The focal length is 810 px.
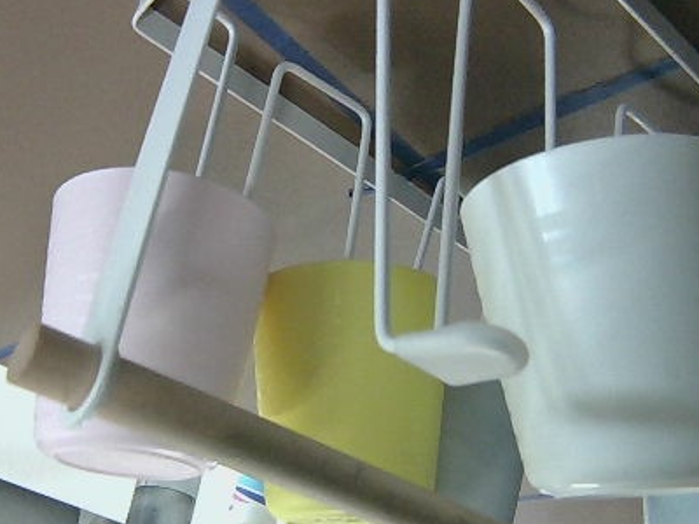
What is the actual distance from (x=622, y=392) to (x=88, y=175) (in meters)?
0.171

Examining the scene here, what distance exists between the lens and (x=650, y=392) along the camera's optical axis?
0.193 metres

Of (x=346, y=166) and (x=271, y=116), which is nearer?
(x=271, y=116)

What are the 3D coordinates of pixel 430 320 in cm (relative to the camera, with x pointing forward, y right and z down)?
(28.3, 2.8, 2.0)

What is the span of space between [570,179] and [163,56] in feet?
0.605

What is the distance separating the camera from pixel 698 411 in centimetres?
19.1

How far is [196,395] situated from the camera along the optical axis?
17.7cm

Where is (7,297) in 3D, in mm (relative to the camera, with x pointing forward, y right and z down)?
(517, -219, 23)

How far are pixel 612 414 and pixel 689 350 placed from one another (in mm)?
24

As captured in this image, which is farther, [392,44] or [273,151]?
[273,151]

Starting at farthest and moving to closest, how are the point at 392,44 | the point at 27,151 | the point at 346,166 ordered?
1. the point at 27,151
2. the point at 346,166
3. the point at 392,44

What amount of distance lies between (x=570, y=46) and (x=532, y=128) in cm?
4.4

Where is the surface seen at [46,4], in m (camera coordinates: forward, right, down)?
(0.309, -0.115, -0.098)

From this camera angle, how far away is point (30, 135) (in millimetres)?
376

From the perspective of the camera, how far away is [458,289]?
0.443 metres

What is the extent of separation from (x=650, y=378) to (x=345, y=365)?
105 millimetres

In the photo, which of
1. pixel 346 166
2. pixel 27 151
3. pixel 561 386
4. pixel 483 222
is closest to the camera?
pixel 561 386

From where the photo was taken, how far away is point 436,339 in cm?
17.4

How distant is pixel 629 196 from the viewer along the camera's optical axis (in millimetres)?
205

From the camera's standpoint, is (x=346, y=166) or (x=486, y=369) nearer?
(x=486, y=369)

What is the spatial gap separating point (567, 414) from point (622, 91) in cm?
15.7

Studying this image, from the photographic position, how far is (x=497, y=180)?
224mm

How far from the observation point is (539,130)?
33.4 centimetres
